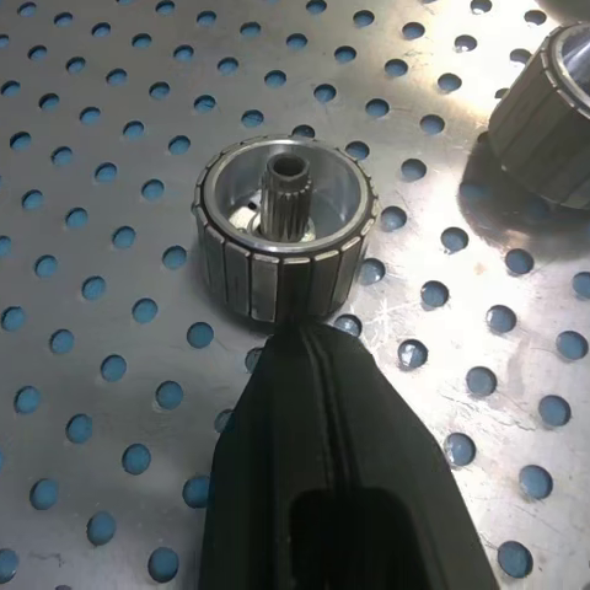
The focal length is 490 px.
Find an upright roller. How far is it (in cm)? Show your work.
Location: (284, 234)
Endpoints: (285, 137), (285, 318)
Size in pixels = 318 - 137 = 181 px
True size: about 4.1 cm
Distance = focal length * true size / size in pixels = 490 * 4.1 / 181 = 11.1 cm
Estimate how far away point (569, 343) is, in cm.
10.5
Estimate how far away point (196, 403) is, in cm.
10.6
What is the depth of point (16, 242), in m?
0.128
